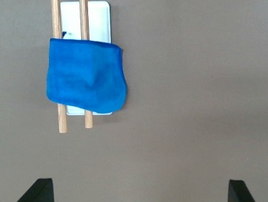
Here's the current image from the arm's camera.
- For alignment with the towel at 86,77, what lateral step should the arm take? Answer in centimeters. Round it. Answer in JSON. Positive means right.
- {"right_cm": -12}
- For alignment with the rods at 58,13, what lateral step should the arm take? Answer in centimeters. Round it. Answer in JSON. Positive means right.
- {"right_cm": -16}
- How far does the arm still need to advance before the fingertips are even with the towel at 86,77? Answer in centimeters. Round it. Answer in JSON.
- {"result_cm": 38}
